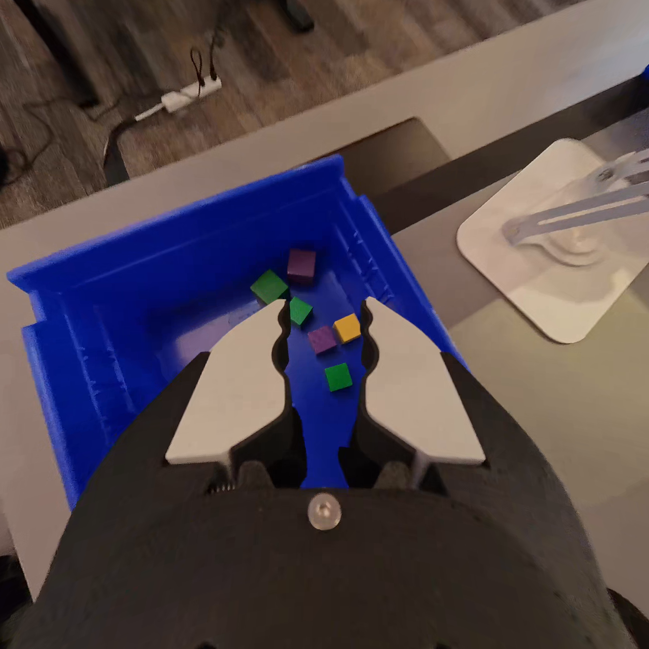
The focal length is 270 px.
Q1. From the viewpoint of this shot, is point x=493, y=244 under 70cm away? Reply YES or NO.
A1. YES.

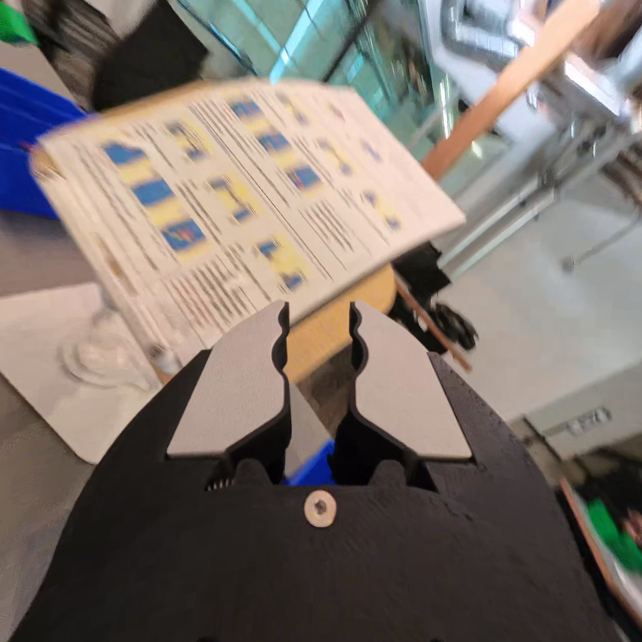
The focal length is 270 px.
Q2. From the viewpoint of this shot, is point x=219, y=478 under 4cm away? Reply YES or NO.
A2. NO.

